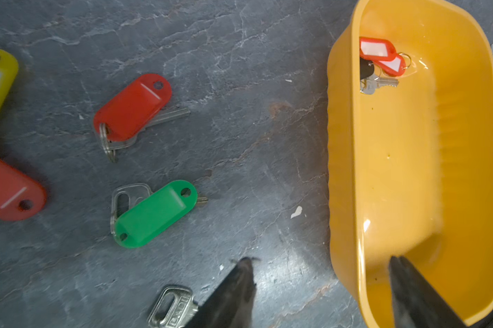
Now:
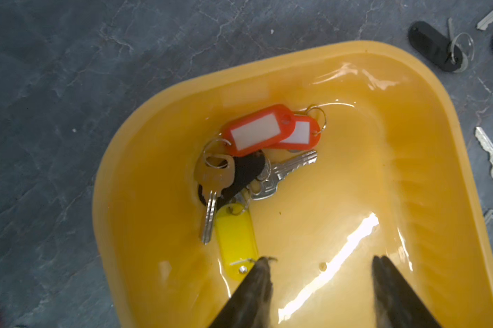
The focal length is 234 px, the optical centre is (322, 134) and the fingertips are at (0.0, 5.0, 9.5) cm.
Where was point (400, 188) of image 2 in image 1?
[436, 125]
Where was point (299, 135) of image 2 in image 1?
[394, 64]
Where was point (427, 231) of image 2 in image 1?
[452, 149]
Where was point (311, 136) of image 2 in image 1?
[400, 69]
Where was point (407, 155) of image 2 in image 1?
[447, 101]
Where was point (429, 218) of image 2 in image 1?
[456, 139]
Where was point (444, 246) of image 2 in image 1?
[467, 153]
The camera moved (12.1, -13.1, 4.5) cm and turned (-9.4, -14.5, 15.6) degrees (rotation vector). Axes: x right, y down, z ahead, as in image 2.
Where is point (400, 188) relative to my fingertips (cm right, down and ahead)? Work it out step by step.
Match in image 1: (436, 125)
Lens distortion: small
Without the rotation = (436, 125) rotated by (9.4, 14.5, -15.6) degrees = (512, 34)
Parallax in y = 34 - 188 = -154 px
Pixels from centre = 34 - 134 = -100 px
Depth = (focal length · move down - pixels from centre · move ahead) / parallax = (234 · (-13.1) - (-100) · 4.5) / (-154) = (-3065.4 - (-450)) / (-154) = -2615.4 / (-154) = 17.0 cm
Right of the camera ≈ 5.7 cm
Down from the camera ≈ 3.6 cm
From the fingertips = (right, down, depth) - fingertips = (5.7, 3.6, 17.0) - (0.0, 5.0, 9.5) = (5.7, -1.4, 7.5) cm
Between the fingers? no
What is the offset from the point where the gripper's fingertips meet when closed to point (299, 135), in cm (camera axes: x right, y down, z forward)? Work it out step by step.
Match in image 1: (394, 64)
Lens distortion: small
Without the rotation = (394, 64) rotated by (9.4, 14.5, -15.6) degrees = (441, -21)
Parallax in y = -21 - 135 = -156 px
Pixels from centre = -21 - 134 = -155 px
Depth = (focal length · move down - pixels from centre · move ahead) / parallax = (234 · (-13.1) - (-155) · 4.5) / (-156) = (-3065.4 - (-697.5)) / (-156) = -2367.9 / (-156) = 15.2 cm
Right of the camera = (x - centre x) · depth / focal length = (299 - 322) · 15.2 / 234 = -1.5 cm
Down from the camera = (y - centre y) · depth / focal length = (135 - 134) · 15.2 / 234 = 0.1 cm
From the fingertips = (right, down, depth) - fingertips = (-1.5, 0.1, 15.2) - (0.0, 5.0, 9.5) = (-1.5, -4.9, 5.7) cm
Between the fingers? no
